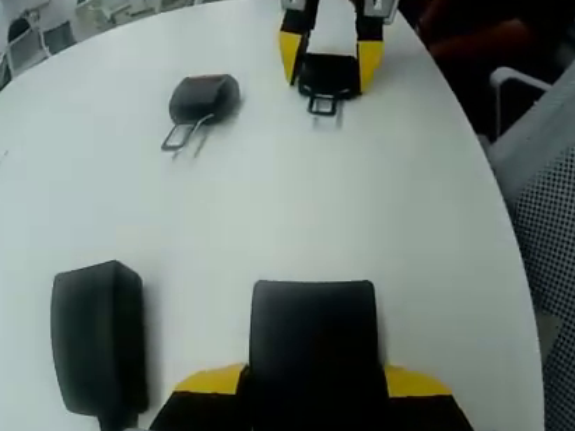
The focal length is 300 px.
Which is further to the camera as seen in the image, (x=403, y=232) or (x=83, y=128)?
(x=83, y=128)

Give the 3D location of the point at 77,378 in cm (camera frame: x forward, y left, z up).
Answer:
(9.7, 9.9, -7.3)

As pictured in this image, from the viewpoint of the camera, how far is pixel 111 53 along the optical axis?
1.240 feet

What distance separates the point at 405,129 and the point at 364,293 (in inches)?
6.06

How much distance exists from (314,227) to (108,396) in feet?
0.451

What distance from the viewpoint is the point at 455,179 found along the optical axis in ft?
0.588

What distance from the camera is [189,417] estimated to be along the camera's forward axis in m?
0.068

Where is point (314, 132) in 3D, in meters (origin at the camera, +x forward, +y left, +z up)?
(0.211, -0.019, 0.061)

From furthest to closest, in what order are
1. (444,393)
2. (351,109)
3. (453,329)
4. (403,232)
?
(351,109) > (403,232) > (453,329) > (444,393)

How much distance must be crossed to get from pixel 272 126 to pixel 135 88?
7.33 inches

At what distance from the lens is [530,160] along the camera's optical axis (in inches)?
6.43

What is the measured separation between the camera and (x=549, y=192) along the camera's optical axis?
0.486 feet

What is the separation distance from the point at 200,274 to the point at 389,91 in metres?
0.218

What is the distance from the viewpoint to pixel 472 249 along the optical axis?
0.149 metres

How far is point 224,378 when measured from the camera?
9.3 cm

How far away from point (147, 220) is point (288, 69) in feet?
0.561

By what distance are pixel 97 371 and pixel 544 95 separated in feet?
1.064

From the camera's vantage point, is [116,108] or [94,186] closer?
[94,186]

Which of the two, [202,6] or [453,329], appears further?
[202,6]

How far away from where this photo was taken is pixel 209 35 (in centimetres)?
35.0

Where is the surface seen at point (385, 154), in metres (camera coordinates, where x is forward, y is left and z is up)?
(0.194, -0.067, 0.042)

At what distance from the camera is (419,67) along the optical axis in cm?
27.2

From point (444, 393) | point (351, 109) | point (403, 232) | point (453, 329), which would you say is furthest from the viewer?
point (351, 109)
